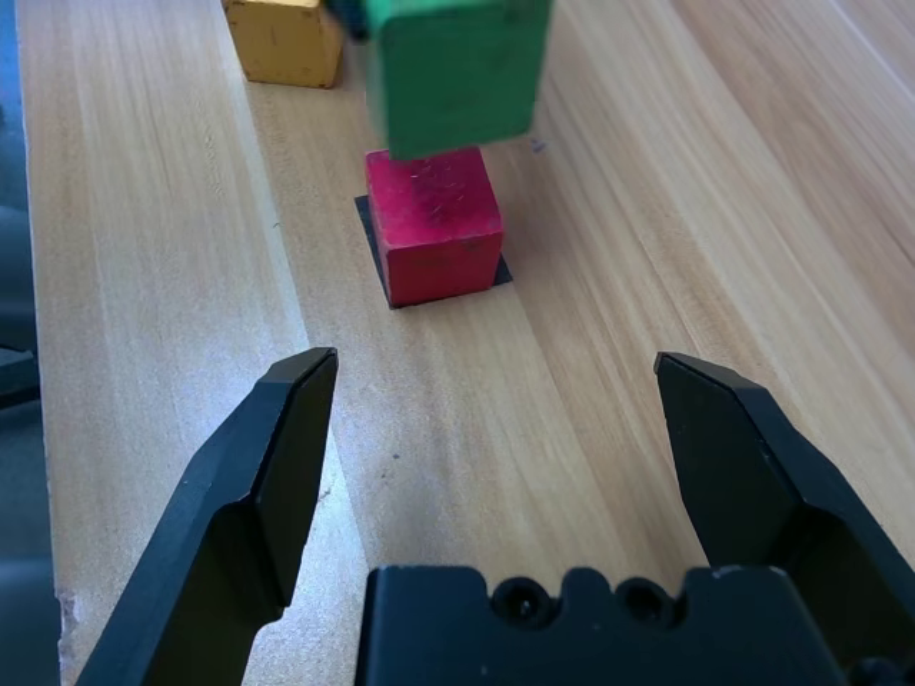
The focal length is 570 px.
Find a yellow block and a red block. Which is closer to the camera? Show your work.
Yellow block: at (288, 39), depth ≈ 23.1 cm
Red block: at (436, 220), depth ≈ 18.2 cm
Compare the depths: 18.2 < 23.1
Answer: red block
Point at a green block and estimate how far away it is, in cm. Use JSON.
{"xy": [452, 63], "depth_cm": 12.9}
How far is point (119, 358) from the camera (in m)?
0.197
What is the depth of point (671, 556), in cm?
18.0
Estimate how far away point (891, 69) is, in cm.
27.9
